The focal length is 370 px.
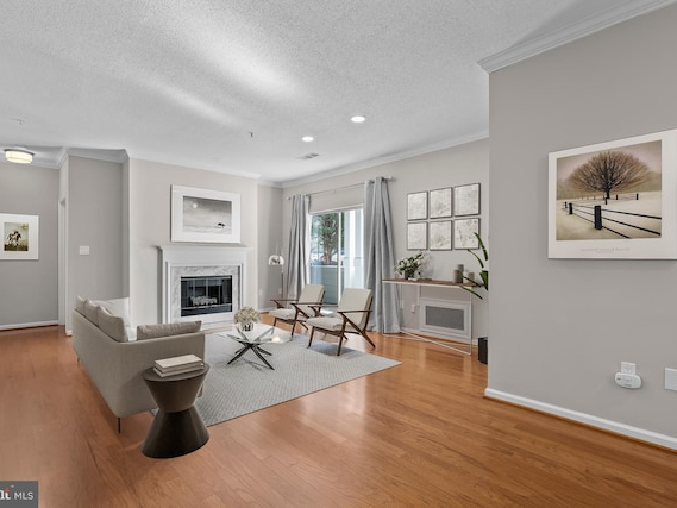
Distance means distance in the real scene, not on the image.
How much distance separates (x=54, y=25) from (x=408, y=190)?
4.54 m

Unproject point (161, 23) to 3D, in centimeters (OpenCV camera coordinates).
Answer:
(-123, -160, 256)

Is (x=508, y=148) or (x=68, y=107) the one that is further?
(x=68, y=107)

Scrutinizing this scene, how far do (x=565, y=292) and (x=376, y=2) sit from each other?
2435 mm

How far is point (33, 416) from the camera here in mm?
2807

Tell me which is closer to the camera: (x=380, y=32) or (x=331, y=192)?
(x=380, y=32)

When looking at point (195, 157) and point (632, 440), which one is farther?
point (195, 157)

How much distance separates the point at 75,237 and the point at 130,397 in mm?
4217

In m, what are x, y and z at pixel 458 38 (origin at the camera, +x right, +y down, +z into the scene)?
(0.91, -1.63, 2.80)

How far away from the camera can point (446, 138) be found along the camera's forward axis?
16.9ft

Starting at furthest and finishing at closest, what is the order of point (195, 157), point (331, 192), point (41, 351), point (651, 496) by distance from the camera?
point (331, 192) > point (195, 157) > point (41, 351) > point (651, 496)

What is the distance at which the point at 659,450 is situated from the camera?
2.35 meters

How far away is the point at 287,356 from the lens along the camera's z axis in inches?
174

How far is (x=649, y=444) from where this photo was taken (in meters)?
2.40

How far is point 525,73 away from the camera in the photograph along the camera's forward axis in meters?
2.98

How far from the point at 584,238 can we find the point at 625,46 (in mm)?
1311

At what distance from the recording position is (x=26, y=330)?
5.97 meters

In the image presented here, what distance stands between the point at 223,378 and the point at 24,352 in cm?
299

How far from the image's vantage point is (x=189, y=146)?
5449 millimetres

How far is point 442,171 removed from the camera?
5421 mm

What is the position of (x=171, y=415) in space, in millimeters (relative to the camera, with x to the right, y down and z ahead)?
(-1083, 1051, 2393)

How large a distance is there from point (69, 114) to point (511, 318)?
5087 mm

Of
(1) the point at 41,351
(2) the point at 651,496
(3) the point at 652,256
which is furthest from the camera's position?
(1) the point at 41,351
